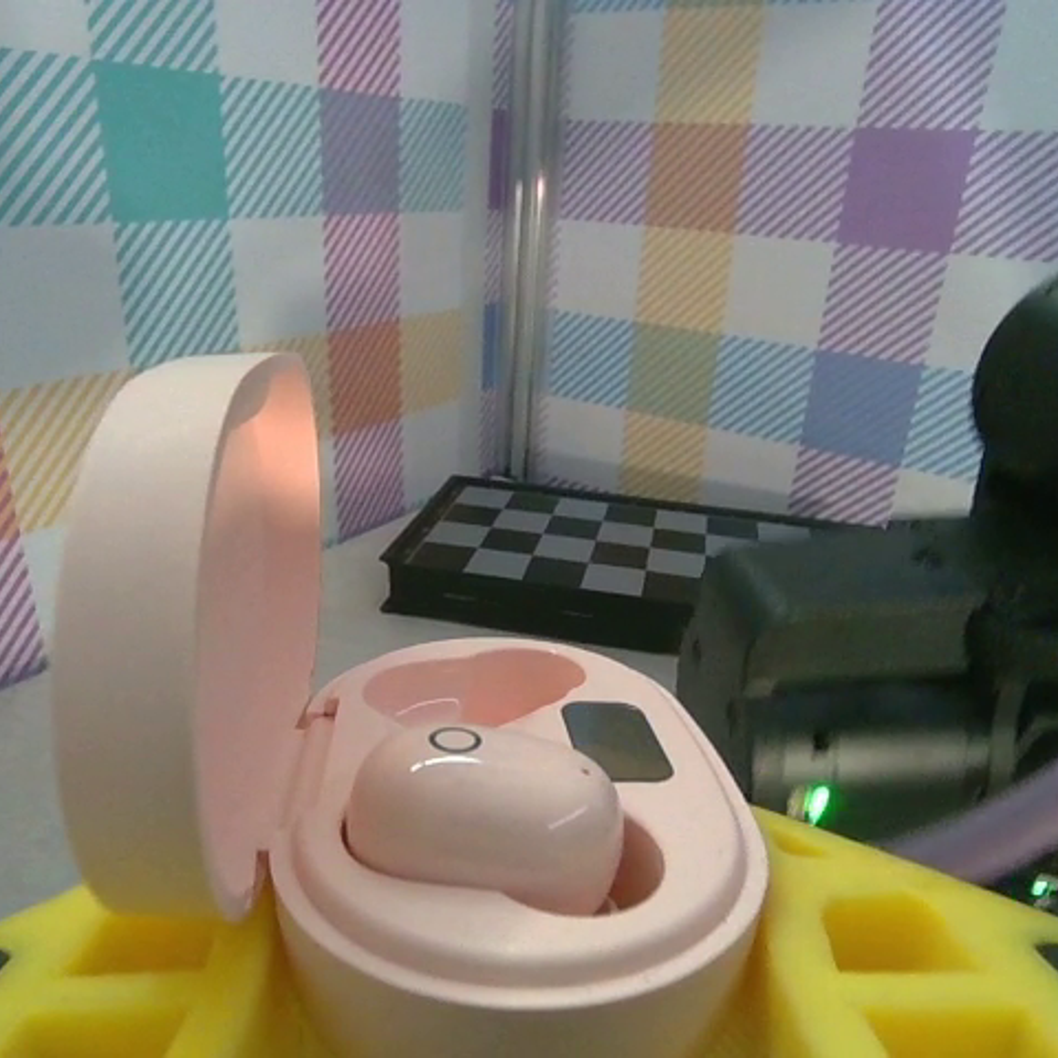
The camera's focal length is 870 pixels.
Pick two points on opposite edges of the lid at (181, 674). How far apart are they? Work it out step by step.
Real size ≈ 3.8 cm
Endpoints: (165, 912), (203, 358)
Size in pixels = √((203 - 165)² + (912 - 358)²) = 555 px
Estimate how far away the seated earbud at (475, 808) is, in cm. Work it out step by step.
Real size ≈ 2.0 cm
Endpoints: (355, 782), (620, 841)
Size in pixels = √((620 - 355)² + (841 - 782)²) = 271 px
Distance from the camera = focal length · real size / size in pixels = 870 · 2.0 / 271 = 6.4 cm
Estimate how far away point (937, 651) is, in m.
0.178
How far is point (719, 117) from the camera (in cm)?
73.6
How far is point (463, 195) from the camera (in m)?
0.791
